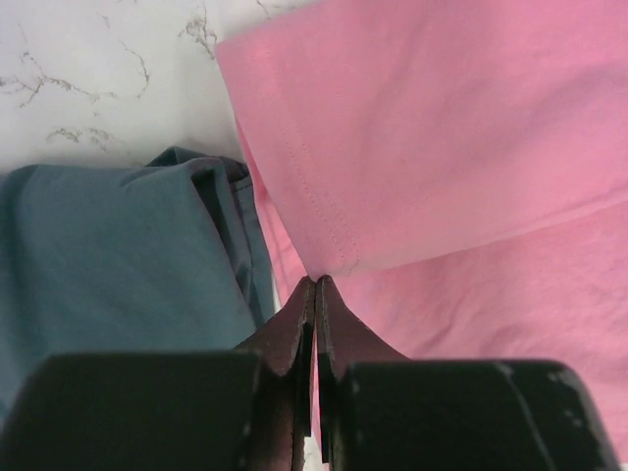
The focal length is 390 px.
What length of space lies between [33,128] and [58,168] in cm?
3.9

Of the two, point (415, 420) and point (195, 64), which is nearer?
point (415, 420)

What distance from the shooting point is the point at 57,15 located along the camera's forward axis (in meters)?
0.21

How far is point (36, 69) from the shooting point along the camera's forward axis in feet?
0.71

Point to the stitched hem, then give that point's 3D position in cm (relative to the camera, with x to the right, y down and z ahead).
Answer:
(324,217), at (0.2, -1.0, 20.0)

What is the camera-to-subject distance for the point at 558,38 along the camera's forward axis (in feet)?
0.62

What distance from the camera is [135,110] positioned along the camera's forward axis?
219 millimetres

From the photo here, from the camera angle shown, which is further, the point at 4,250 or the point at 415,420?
the point at 4,250

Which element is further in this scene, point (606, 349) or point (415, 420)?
point (606, 349)

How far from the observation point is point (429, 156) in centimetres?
20.3

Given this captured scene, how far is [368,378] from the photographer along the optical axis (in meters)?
0.03

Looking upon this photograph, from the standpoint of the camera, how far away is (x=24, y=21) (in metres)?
0.21

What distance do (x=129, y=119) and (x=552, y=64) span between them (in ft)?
0.76

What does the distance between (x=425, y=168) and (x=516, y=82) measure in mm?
62

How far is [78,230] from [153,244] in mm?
42

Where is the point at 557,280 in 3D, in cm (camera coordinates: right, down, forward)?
(14.0, 2.5, 22.4)

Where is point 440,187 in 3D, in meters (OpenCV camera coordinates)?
(0.064, -0.026, 0.204)

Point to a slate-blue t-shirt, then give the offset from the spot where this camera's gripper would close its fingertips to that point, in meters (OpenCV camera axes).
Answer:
[99,255], offset (-0.119, -0.008, 0.060)

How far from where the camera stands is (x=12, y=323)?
0.22 metres
